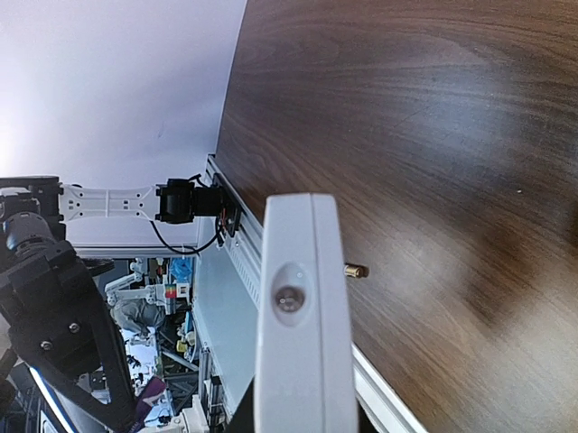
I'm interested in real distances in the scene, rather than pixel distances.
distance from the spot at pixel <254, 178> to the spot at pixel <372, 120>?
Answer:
It's about 28.4 cm.
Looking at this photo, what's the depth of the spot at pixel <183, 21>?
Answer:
59.6 cm or so.
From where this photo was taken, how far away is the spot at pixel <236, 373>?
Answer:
Maybe 60.0 cm.
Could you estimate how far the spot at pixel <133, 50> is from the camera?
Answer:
Estimated at 58.0 cm.
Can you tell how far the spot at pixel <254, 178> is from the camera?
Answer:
That's 51.2 cm.
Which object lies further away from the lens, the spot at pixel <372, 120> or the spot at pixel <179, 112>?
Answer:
I'd go with the spot at pixel <179, 112>.
